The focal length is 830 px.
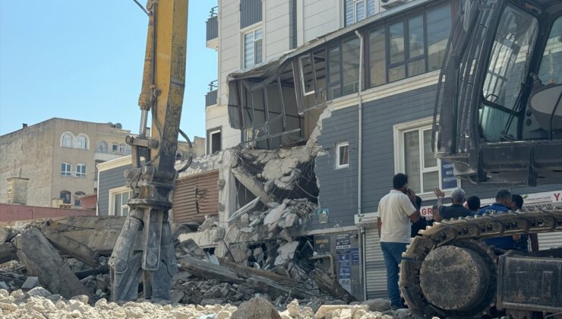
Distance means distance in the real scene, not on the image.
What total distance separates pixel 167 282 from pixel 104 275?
3.51 meters

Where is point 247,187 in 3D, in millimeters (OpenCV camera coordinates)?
(-1052, 907, 26281)

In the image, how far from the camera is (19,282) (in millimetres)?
15781

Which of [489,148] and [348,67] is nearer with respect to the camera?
[489,148]

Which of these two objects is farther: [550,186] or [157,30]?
[550,186]

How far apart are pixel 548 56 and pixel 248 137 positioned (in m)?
20.2

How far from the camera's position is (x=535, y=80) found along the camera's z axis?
7781 mm

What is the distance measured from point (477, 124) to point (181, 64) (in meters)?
7.96

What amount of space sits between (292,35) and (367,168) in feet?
27.2

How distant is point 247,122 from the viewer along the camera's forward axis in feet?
87.6

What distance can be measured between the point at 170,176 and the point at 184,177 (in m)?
15.3

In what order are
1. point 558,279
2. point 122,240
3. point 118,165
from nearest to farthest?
1. point 558,279
2. point 122,240
3. point 118,165

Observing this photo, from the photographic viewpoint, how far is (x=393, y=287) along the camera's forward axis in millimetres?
8992

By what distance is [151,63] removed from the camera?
1453cm

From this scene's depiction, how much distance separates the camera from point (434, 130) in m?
7.85

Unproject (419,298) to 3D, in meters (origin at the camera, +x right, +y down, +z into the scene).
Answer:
(1.23, 1.23, 7.31)

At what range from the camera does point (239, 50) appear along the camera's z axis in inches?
1224

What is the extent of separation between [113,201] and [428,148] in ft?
59.5

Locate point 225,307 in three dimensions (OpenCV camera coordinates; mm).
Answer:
(-671, 1785, 9922)

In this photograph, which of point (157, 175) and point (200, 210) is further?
point (200, 210)

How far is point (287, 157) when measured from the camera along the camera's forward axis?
994 inches

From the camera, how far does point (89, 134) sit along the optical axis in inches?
2825

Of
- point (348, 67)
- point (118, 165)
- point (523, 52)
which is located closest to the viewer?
point (523, 52)
